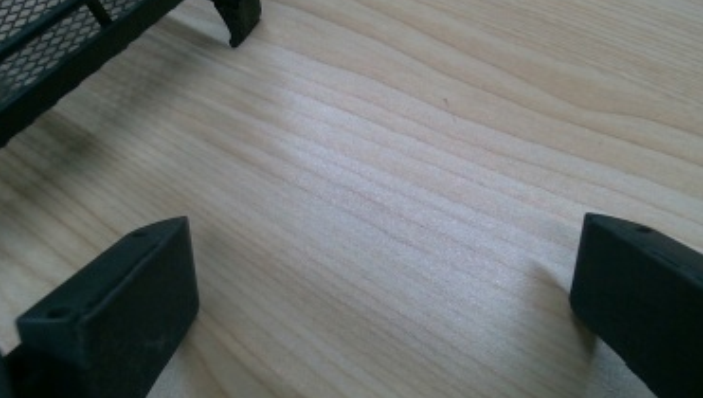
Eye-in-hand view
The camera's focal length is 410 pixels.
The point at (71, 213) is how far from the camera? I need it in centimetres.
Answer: 12.9
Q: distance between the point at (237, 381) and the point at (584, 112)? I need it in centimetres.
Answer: 13.8
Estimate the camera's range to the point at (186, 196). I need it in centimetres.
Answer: 13.0
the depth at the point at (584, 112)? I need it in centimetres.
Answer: 14.0
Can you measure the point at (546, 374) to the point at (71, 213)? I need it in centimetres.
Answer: 14.7
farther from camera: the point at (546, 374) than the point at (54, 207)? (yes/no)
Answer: no
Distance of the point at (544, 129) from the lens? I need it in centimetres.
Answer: 13.8
